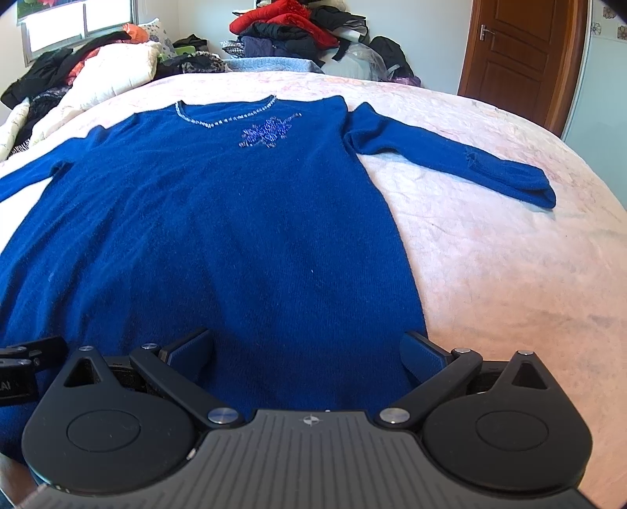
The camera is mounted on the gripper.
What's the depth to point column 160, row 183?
22.4 cm
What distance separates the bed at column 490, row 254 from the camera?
18.9 cm
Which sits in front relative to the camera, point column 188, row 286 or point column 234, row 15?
point column 188, row 286
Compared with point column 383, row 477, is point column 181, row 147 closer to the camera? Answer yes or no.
no
